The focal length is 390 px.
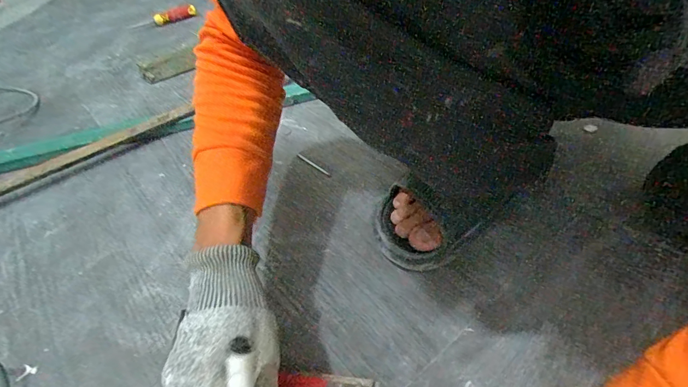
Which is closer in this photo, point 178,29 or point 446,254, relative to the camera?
point 446,254

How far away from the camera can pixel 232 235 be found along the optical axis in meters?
0.334

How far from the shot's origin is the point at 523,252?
44.7 centimetres

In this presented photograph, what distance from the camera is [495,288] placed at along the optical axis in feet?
1.395

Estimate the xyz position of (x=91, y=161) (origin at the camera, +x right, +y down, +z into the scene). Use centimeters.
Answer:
(-39.8, -5.0, 61.6)

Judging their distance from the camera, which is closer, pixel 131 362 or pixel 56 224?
pixel 131 362

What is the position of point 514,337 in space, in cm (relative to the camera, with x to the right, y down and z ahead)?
(16.9, 14.3, 38.8)

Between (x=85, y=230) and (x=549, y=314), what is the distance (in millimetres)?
586

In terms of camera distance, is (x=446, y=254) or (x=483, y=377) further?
(x=446, y=254)

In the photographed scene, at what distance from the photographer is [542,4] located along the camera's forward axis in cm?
44.1

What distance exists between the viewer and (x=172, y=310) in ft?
1.423

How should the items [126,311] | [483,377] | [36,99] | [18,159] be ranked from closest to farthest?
[483,377] < [126,311] < [18,159] < [36,99]

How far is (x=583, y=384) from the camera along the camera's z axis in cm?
35.2

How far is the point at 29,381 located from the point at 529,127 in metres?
0.614

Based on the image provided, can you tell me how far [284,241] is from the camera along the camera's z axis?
0.495 metres

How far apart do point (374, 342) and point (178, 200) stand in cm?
34.8

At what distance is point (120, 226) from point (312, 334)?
0.323 m

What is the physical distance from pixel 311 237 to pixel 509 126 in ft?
0.923

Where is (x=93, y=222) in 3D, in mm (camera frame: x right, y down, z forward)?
(-350, 40, 546)

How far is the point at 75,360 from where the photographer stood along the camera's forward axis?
0.405 m

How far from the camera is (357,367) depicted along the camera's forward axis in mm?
375

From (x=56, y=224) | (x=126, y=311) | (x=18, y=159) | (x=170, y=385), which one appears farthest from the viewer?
(x=18, y=159)

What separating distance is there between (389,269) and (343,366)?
0.121 meters
